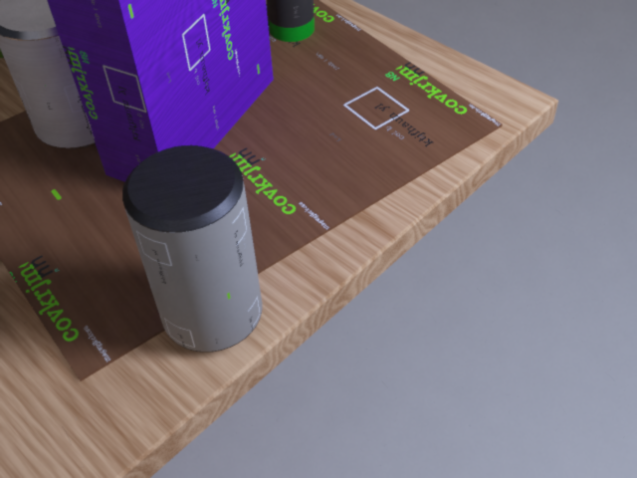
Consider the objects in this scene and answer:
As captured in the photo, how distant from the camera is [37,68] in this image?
0.557 metres

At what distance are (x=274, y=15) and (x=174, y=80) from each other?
0.193 meters

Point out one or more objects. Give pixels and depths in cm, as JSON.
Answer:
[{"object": "can", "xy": [196, 245], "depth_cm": 40.8}]

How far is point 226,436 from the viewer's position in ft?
3.843

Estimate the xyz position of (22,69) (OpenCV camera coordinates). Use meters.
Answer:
(-0.216, -0.124, 0.561)

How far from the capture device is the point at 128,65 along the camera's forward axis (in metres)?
0.491

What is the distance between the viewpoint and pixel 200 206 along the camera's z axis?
1.323 ft

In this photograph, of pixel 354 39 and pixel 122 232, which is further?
pixel 354 39

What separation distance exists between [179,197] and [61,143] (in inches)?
9.77

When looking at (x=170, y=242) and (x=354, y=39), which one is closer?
(x=170, y=242)

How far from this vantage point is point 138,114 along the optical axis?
1.714ft

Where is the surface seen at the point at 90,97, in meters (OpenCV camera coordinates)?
(-0.159, -0.099, 0.535)

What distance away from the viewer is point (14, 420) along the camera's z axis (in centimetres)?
46.4

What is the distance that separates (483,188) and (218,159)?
1137mm

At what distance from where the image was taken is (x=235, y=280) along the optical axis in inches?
17.52

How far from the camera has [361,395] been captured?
120.9 centimetres

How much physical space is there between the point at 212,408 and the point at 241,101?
0.875 ft

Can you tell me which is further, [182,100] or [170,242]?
[182,100]
